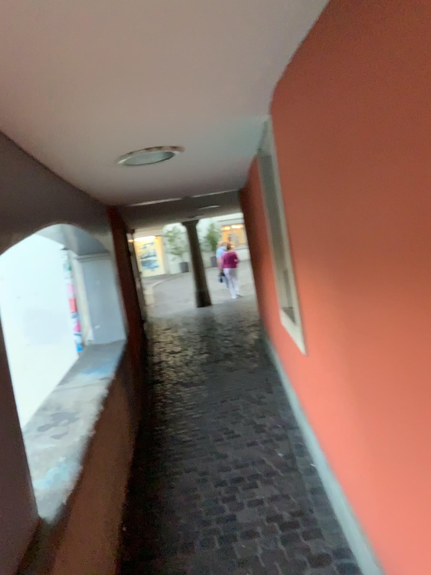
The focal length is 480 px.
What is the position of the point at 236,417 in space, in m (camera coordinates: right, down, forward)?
(0.17, 1.07, 3.81)

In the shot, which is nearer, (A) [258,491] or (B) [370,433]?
(B) [370,433]

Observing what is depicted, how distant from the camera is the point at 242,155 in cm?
336

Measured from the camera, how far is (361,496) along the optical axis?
165cm

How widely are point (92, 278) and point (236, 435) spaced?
2049 mm

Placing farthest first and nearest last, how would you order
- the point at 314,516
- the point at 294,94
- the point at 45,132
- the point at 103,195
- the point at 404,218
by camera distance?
the point at 103,195 → the point at 314,516 → the point at 45,132 → the point at 294,94 → the point at 404,218

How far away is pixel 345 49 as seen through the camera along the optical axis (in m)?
1.16

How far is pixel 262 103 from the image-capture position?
2184 millimetres

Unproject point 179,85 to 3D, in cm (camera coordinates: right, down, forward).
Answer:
(-12, -68, 167)

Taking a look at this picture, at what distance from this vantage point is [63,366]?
3547 mm

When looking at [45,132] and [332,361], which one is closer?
[332,361]

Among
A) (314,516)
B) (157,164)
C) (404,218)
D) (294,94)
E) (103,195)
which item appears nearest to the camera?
(404,218)

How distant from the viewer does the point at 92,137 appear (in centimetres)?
212

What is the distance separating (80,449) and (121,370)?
172 centimetres

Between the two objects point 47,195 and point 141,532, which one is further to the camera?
point 47,195

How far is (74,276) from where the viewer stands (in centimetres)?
445

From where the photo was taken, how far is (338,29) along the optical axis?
3.86ft

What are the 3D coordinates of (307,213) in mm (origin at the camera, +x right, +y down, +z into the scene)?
(338, -246, 1755)

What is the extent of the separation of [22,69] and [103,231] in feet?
10.2

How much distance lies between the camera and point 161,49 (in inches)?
53.1

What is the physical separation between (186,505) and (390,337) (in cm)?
187

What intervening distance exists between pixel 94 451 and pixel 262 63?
1.78 m

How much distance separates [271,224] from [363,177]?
186cm
